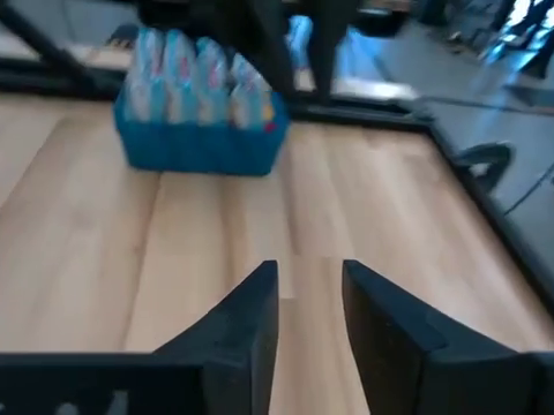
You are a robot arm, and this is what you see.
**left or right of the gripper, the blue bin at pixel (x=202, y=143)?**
left

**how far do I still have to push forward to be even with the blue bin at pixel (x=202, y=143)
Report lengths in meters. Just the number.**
0.302

